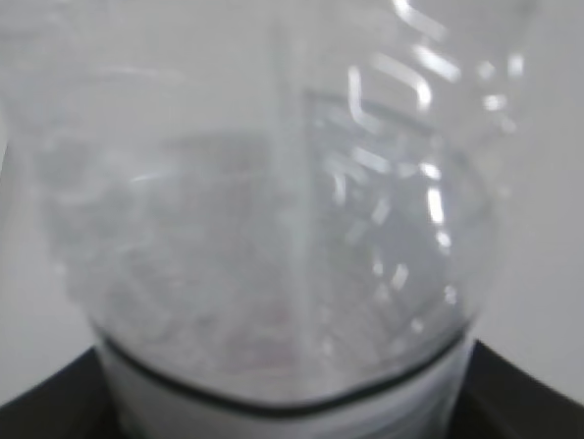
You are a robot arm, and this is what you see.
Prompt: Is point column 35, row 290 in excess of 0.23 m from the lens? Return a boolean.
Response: True

